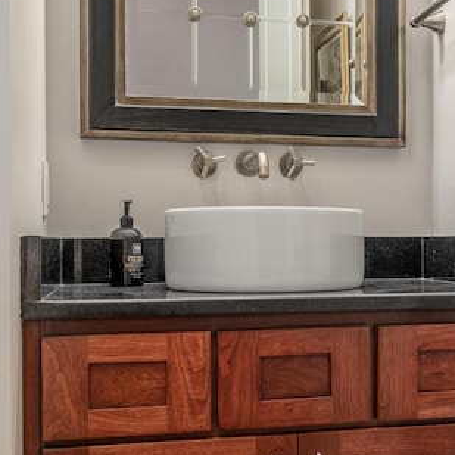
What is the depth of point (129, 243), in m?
1.74
